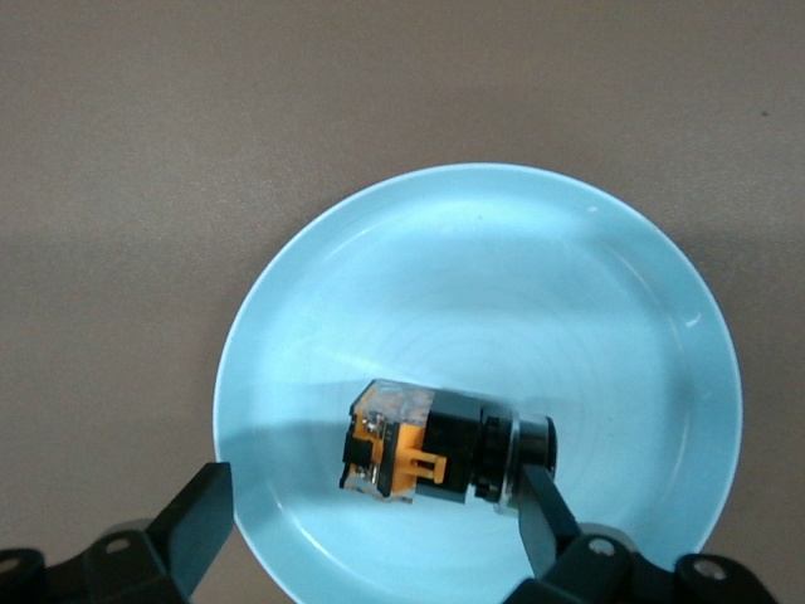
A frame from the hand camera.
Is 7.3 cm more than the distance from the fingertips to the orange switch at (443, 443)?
yep
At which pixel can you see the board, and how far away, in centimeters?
not in view
